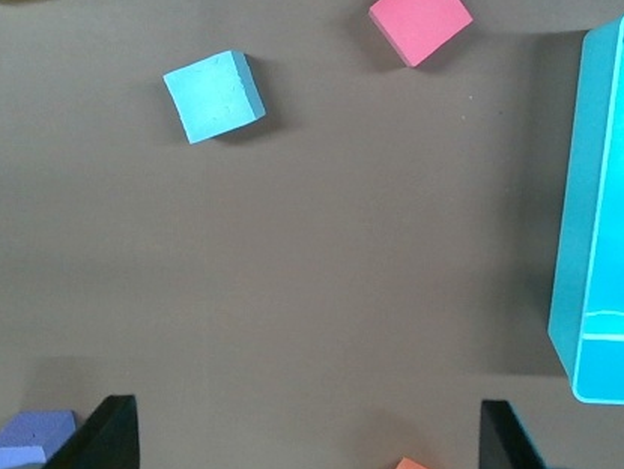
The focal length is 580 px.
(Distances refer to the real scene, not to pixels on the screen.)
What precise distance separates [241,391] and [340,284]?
157 mm

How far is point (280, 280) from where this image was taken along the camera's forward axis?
580 mm

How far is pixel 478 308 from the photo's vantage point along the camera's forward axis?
571 millimetres

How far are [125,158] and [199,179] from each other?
0.07 metres

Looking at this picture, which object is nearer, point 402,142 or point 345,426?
point 402,142

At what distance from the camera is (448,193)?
54.2cm

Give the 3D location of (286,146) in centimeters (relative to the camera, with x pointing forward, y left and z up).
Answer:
(54.3, 2.3, 8.2)

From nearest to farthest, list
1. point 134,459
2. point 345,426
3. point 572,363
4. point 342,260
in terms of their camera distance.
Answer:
1. point 134,459
2. point 572,363
3. point 342,260
4. point 345,426

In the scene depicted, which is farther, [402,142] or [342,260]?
[342,260]

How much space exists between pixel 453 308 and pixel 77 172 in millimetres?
387

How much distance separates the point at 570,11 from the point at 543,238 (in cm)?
20.9

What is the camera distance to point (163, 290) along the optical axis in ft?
1.95

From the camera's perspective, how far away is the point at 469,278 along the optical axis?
22.17 inches

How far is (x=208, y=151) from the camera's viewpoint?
1.805 ft

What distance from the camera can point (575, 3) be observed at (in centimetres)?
48.5

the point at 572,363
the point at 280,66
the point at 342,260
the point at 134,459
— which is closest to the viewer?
the point at 134,459

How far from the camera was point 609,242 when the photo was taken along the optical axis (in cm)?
53.7

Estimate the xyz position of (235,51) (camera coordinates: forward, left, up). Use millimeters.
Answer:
(485, 64, 153)

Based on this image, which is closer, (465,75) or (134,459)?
(134,459)

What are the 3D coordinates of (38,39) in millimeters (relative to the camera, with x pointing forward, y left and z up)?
(535, 249, 178)

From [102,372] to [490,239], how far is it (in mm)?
416

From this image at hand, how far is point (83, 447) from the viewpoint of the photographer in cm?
12.8

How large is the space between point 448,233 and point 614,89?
0.20m
